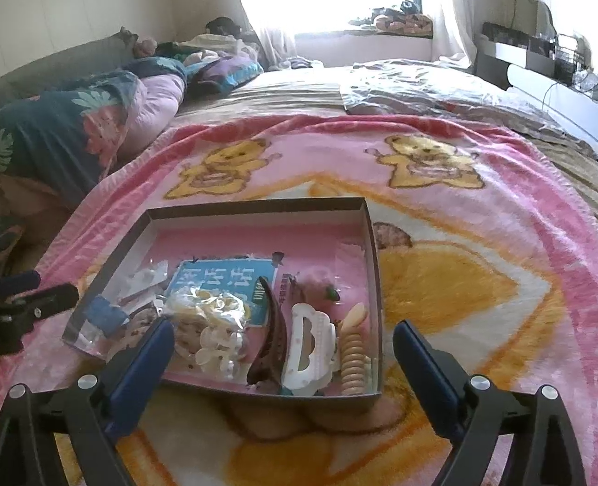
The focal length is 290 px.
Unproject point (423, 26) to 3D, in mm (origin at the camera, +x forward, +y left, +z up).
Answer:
(1863, -1184, 1979)

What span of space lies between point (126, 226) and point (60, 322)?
205mm

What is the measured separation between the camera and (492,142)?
1.600ft

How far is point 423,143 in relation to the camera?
0.495 meters

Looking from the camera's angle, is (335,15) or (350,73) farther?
(335,15)

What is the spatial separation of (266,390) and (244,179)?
357mm

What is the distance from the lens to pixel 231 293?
0.279m

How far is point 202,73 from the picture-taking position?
108.7 centimetres

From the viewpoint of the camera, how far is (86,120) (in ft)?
1.441

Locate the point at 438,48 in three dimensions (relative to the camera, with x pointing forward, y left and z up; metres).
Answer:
(1.937, -1.314, 1.784)

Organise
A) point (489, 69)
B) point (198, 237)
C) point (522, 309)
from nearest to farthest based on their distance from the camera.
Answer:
1. point (522, 309)
2. point (198, 237)
3. point (489, 69)

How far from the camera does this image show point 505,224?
0.304 meters

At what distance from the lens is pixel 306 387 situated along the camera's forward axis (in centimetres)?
17.9

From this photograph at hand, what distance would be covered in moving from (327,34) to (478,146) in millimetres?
2382

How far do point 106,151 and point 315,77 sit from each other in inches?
39.59

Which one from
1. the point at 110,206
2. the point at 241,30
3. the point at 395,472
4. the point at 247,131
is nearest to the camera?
the point at 395,472

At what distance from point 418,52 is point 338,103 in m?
2.135

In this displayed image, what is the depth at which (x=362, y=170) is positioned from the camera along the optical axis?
440 millimetres

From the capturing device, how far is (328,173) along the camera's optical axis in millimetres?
444

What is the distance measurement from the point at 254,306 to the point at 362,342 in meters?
0.110

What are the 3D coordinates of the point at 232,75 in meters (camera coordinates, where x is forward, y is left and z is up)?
(1.146, 0.302, 0.787)

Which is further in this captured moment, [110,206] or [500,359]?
[110,206]

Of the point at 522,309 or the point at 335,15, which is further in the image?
the point at 335,15
